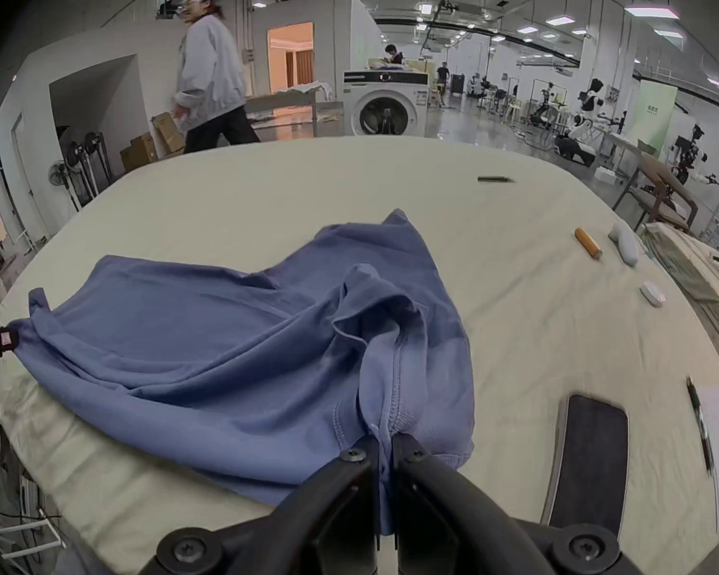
Is pixel (499, 246) at a shallower depth than pixel (516, 387)? Answer yes or no. Answer: No.
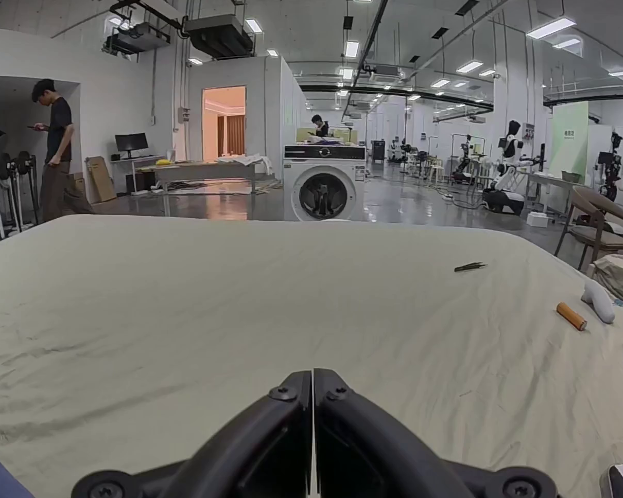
Is pixel (380, 161) at a shallower depth than pixel (486, 252)? Answer yes or no. Answer: No.
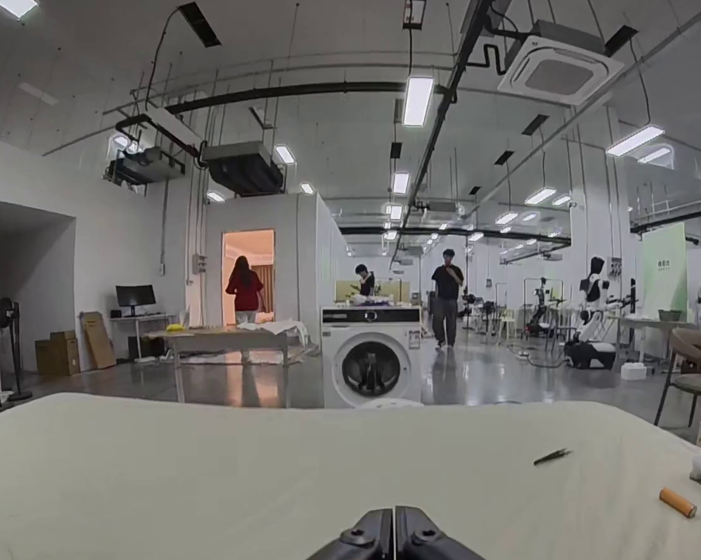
Is pixel (472, 41) at a shallower depth than pixel (492, 376)? Answer yes or no. Answer: Yes.
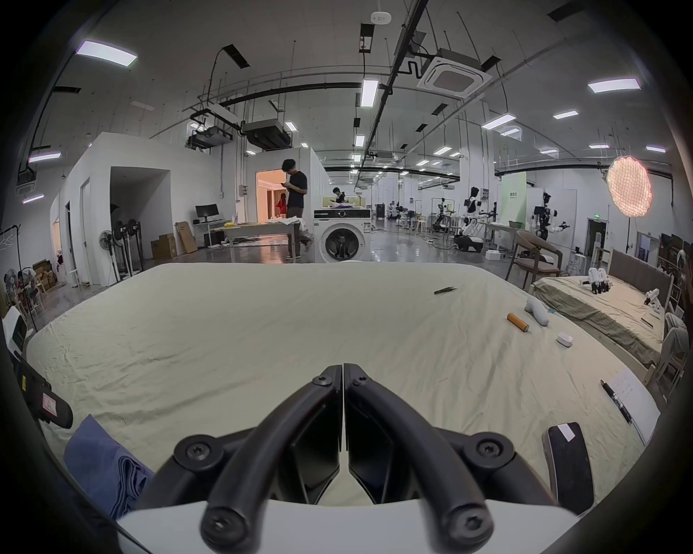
Is pixel (283, 152) at a shallower depth than pixel (382, 149)? Answer yes or no. Answer: Yes.
